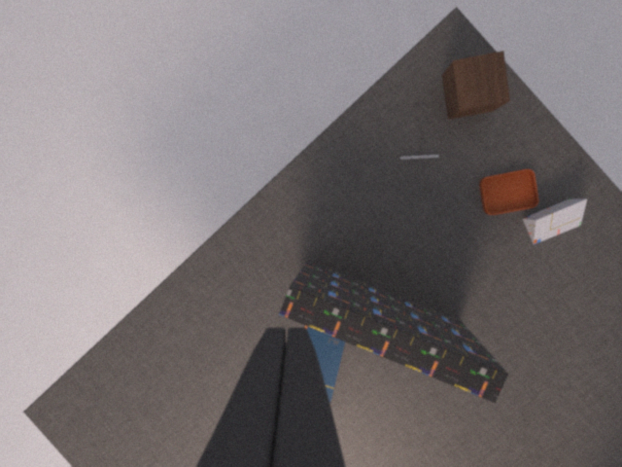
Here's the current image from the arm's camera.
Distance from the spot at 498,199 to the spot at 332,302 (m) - 0.285m
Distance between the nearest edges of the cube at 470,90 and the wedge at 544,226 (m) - 0.144m
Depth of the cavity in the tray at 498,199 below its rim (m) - 0.008m
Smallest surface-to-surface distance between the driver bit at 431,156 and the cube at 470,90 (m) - 0.046m
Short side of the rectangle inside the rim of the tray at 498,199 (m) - 0.047m
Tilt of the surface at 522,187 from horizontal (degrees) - 0°
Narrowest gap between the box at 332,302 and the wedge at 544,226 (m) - 0.138m
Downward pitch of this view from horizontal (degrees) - 82°
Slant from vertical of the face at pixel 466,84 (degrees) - 90°
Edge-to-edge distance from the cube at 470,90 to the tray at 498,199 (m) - 0.082m
